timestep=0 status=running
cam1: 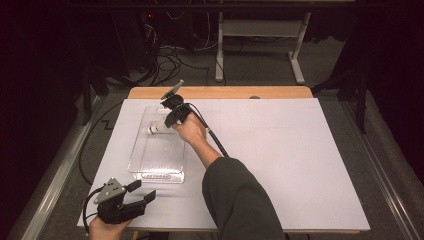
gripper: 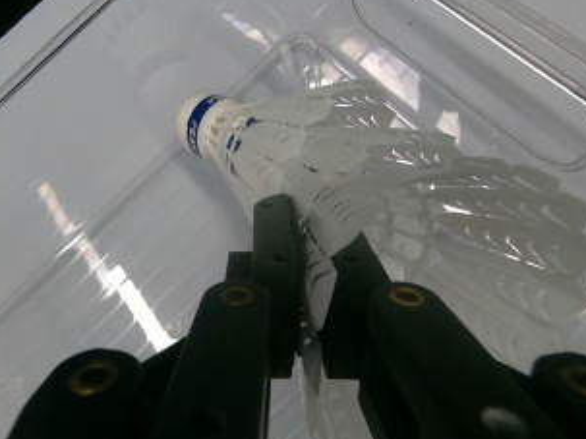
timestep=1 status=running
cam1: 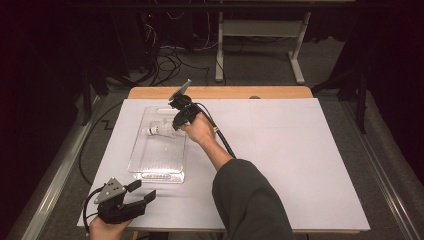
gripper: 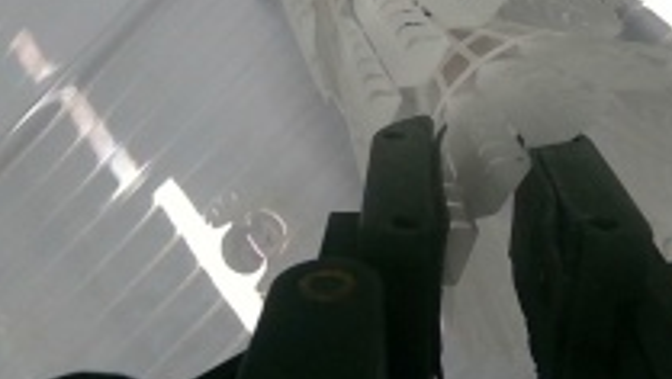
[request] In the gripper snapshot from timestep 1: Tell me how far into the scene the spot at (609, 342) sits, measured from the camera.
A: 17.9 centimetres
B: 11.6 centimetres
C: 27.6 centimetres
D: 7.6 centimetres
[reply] D
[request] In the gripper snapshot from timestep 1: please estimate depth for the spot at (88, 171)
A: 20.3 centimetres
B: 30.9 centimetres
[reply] A
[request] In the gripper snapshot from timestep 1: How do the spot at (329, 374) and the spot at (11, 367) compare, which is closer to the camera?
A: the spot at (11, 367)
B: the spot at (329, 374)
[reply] B
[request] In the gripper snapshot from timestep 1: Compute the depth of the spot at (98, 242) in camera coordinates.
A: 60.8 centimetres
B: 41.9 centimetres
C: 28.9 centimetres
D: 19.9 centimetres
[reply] D
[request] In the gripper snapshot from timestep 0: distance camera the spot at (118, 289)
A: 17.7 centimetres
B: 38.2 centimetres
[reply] A
